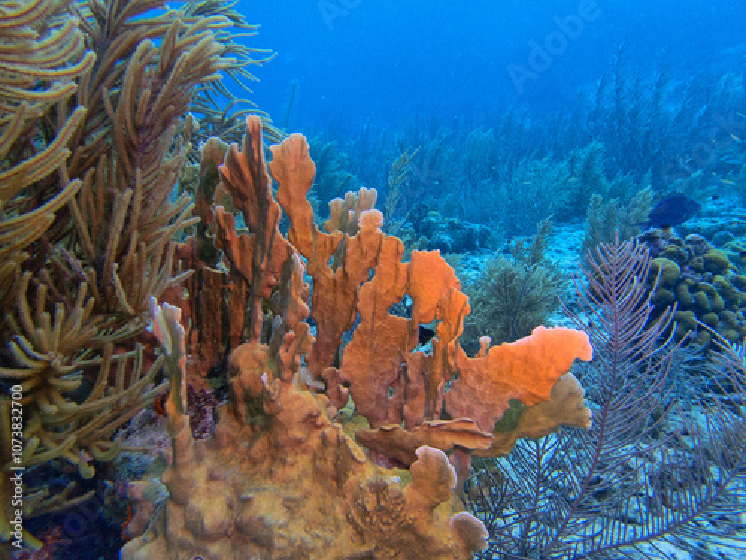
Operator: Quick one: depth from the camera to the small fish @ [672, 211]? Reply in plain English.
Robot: Maybe 140.3 centimeters.
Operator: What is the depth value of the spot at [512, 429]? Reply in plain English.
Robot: I'd say 44.9 centimeters.
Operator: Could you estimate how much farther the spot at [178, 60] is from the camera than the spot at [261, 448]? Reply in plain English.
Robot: By about 6.4 centimeters.
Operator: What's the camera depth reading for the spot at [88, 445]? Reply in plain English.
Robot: Approximately 45.4 centimeters.
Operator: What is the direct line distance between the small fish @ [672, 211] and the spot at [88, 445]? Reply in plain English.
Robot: It's about 159.8 centimeters.
